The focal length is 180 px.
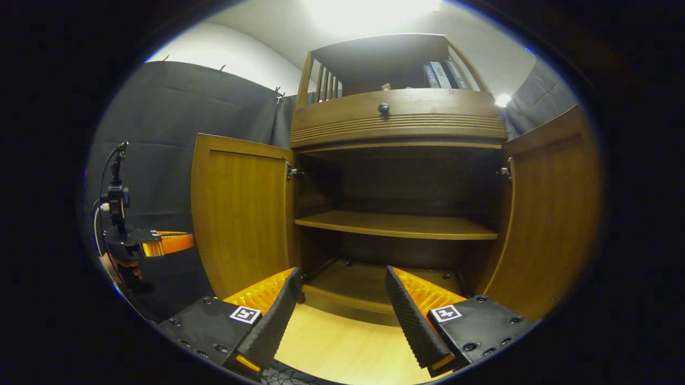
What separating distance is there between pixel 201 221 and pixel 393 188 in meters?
0.745

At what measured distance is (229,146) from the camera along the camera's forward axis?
0.317 m

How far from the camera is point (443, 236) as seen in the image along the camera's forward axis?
0.337 m

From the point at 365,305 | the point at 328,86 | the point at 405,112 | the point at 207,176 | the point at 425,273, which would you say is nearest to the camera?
the point at 207,176

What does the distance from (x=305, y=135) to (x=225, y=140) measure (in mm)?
231

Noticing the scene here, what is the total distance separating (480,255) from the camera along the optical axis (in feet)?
1.222

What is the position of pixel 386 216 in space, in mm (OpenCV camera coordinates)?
(158, 97, 602)

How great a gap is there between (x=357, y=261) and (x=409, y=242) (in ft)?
0.931

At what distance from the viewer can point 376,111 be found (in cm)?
38.6

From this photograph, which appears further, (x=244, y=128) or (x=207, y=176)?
(x=244, y=128)

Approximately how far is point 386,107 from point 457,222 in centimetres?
43.2

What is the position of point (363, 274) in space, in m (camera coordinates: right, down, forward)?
(0.090, 0.395, 0.669)

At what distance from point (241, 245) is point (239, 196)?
0.138 meters

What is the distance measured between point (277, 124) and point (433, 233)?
135.7 centimetres

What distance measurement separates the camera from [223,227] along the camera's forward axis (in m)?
0.318

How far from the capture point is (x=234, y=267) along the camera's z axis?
13.13 inches

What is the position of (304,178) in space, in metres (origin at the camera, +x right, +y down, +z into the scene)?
(-0.127, -0.055, 0.576)

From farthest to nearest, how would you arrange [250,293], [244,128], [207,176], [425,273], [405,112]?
1. [244,128]
2. [425,273]
3. [405,112]
4. [207,176]
5. [250,293]

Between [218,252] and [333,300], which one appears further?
[333,300]

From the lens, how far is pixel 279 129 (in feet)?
4.056

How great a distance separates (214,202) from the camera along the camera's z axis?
0.976 feet

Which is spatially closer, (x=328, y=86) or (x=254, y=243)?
(x=254, y=243)

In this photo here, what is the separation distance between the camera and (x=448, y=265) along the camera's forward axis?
2.137 ft
